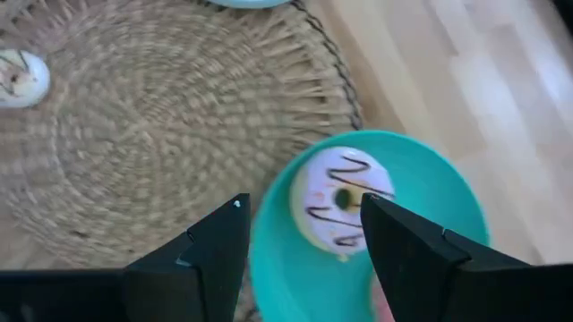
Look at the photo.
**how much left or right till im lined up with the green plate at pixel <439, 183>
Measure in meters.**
Probably 0.121 meters to the right.

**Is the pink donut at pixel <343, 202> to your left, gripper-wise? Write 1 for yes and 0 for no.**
0

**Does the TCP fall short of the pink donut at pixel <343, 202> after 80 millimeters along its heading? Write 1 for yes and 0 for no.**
1

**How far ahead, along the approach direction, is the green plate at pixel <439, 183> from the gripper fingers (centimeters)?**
12.9 centimeters more.

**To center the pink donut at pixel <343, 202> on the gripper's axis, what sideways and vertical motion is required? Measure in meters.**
It's 0.033 meters to the right and 0.050 meters down.

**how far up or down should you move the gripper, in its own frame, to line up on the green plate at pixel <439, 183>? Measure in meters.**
The gripper should go 0.050 meters down.

